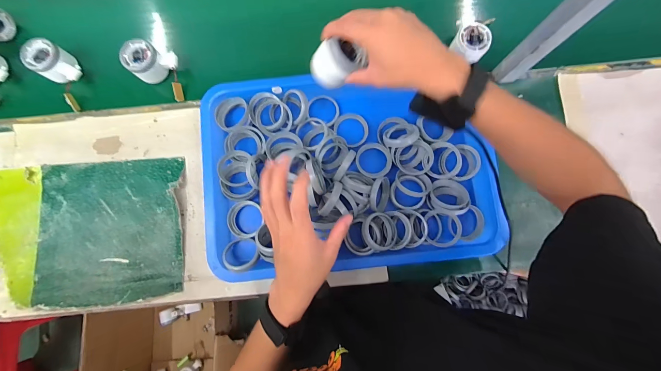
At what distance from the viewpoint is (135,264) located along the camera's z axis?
0.481 meters

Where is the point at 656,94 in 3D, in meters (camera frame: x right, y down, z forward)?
(0.586, -0.164, 0.517)

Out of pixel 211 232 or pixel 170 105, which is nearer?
pixel 211 232

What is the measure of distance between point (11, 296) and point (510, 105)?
0.783 meters

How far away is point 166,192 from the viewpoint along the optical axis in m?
0.497

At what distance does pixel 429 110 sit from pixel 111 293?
22.41 inches

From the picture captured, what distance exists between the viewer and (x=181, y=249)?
19.03 inches

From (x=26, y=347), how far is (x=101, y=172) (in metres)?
1.253

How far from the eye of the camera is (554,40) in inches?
15.50

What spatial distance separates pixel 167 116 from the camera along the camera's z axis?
0.524 meters

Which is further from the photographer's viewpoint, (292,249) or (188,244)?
(188,244)

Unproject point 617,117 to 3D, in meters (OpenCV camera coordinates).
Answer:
(0.517, -0.122, 0.518)

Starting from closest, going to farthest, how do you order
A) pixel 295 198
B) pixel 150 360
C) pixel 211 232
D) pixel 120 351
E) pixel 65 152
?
pixel 295 198, pixel 211 232, pixel 65 152, pixel 120 351, pixel 150 360

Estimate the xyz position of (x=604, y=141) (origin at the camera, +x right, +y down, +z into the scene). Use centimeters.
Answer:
(49.8, -8.0, 52.4)

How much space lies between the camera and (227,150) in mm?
474

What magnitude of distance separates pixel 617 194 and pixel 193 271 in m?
0.570

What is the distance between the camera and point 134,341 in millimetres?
1074

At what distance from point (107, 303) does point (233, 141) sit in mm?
338

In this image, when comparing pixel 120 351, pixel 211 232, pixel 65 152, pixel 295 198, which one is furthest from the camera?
pixel 120 351

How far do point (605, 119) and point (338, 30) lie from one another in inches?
20.76

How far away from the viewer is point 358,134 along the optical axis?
1.683 feet

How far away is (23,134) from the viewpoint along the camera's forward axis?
0.519 m

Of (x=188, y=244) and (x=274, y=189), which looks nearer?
(x=274, y=189)
